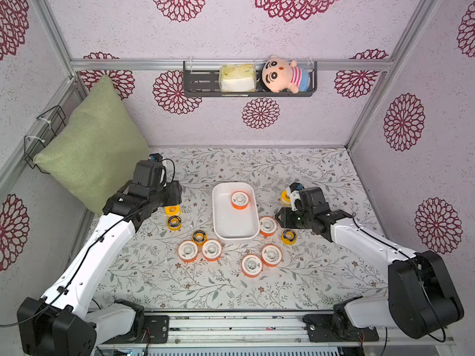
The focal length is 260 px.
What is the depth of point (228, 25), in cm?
86.5
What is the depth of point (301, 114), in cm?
116.8
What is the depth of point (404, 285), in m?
0.432
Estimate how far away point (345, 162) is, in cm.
118.0
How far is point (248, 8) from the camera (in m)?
0.823
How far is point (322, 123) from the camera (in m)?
1.196
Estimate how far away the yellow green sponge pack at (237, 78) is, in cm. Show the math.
Endpoints: (218, 78), (256, 78)
Real span ≈ 13.6 cm
Span in the image = 256 - 218 = 38 px
Distance = focal length × real span / span in the image = 260 × 13.6 / 38 = 93.1 cm
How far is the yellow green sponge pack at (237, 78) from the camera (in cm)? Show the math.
Endpoints: (237, 64), (237, 92)
Real span ≈ 10.1 cm
Span in the image = 92 - 64 = 28 px
Distance = focal length × real span / span in the image = 260 × 10.1 / 28 = 93.8 cm
